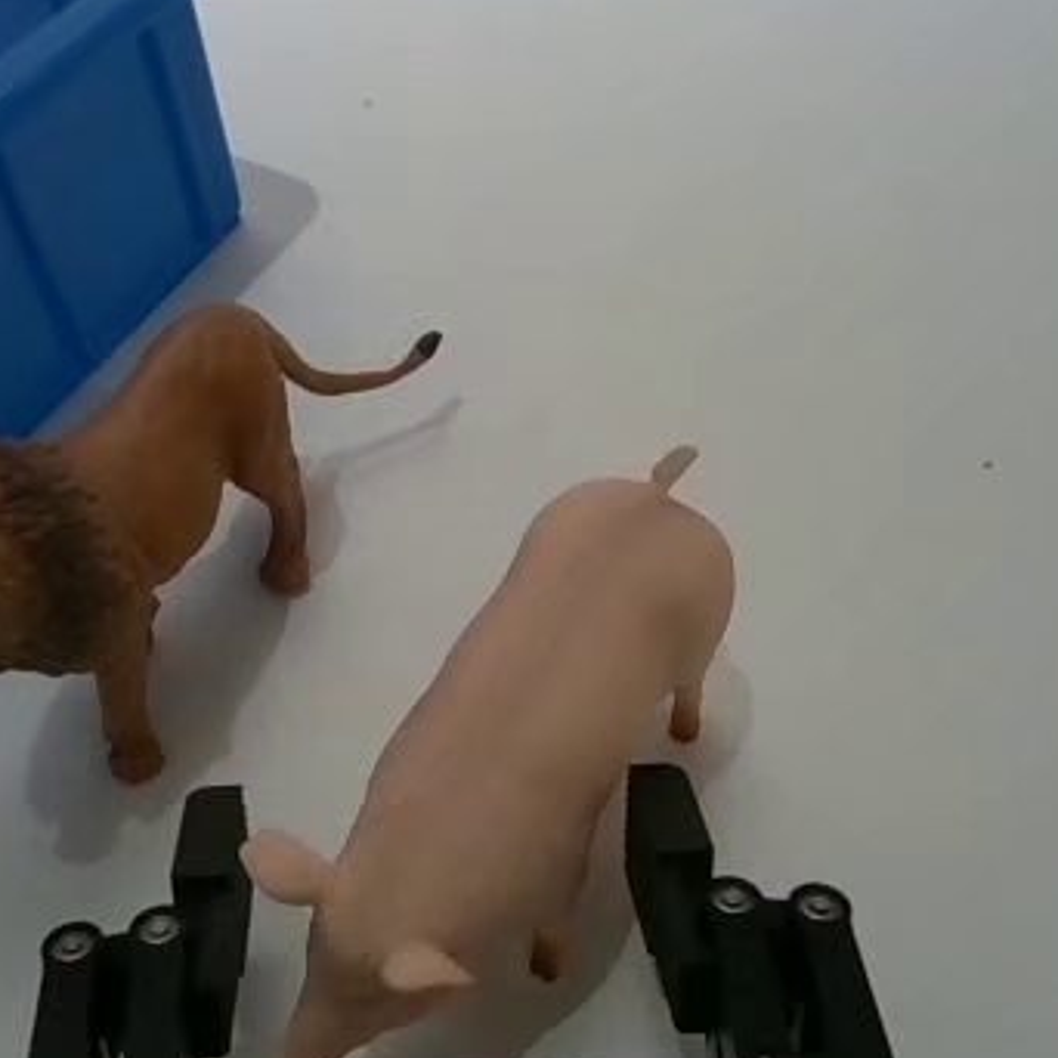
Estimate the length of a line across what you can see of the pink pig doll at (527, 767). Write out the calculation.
Actual size ~ 9.1 cm
Opposite edges: (285, 1041), (725, 545)
Apparent size = sqrt((725 - 285)**2 + (1041 - 545)**2) = 663 px
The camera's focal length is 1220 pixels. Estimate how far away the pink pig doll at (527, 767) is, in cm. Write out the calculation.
Depth = focal length * actual size / apparent size = 1220 * 9.1 / 663 = 16.7 cm
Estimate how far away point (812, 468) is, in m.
0.231
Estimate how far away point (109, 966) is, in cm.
14.4
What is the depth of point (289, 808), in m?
0.199
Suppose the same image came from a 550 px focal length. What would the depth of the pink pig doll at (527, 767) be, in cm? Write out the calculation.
Depth = focal length * actual size / apparent size = 550 * 9.1 / 663 = 7.5 cm
